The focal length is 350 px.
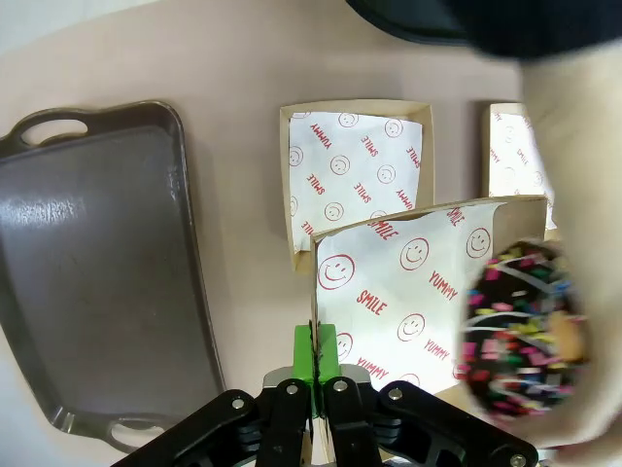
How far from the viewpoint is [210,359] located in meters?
0.357

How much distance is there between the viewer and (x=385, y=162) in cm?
31.7

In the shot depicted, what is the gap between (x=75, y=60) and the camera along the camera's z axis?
0.259m

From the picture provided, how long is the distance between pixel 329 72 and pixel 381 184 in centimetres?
11.4

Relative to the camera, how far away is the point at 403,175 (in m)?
0.322

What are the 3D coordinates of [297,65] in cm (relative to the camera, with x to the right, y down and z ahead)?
(-1.1, -15.3, 28.6)

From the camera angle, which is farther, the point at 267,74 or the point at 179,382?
the point at 179,382

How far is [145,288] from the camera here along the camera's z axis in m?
0.326

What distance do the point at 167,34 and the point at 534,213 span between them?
32.2 cm

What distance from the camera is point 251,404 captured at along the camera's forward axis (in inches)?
3.81

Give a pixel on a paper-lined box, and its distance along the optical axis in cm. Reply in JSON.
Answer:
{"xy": [418, 293], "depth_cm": 16.4}

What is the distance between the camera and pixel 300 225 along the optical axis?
0.327m

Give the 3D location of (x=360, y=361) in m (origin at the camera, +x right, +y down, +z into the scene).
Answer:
(0.025, 0.062, 0.169)

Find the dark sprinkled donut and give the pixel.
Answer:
(525, 326)

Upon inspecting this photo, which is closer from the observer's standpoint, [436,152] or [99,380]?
[436,152]

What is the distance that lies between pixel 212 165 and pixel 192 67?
0.304 ft

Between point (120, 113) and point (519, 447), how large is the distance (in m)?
0.335

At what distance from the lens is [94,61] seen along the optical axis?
0.861 feet
